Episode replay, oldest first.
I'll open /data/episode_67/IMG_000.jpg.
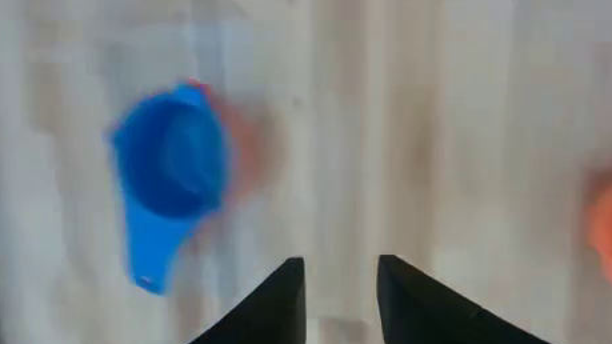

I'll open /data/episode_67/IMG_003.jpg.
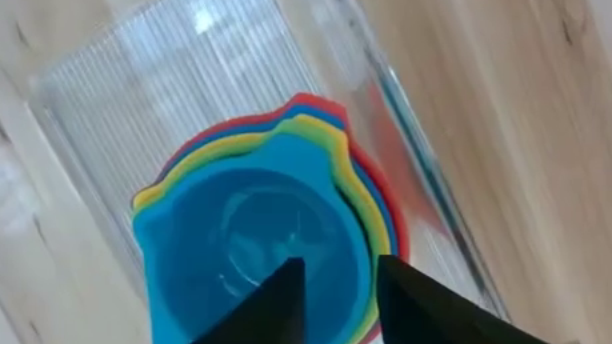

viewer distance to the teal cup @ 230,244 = 5 inches
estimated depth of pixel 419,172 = 7 inches
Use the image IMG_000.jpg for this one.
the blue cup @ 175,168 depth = 12 inches
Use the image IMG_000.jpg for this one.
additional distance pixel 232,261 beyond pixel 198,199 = 2 inches
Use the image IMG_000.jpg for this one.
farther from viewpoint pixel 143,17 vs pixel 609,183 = pixel 143,17
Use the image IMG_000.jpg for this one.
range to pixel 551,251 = 11 inches
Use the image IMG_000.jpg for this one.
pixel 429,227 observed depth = 12 inches
